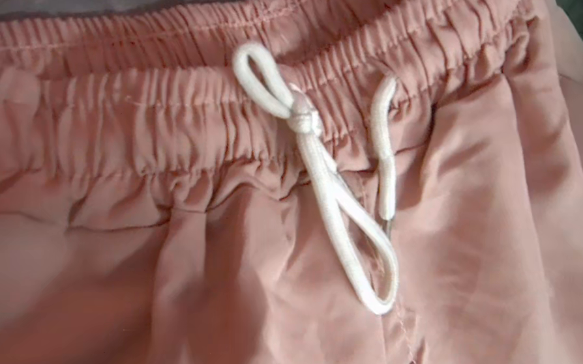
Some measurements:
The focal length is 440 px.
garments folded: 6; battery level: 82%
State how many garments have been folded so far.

6 garments have been folded so far.

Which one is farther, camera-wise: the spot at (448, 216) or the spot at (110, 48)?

The spot at (448, 216)

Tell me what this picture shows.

A close-up of a pink garment with a gathered elastic waistband and a white drawstring tied in a knot.

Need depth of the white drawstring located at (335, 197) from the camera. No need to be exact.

0.14m

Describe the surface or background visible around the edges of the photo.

A plain greyish surface shows at the edges, mostly hidden by the garment that fills the view.

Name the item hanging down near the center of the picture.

A knotted white drawstring

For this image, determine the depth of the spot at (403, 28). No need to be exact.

0.16m

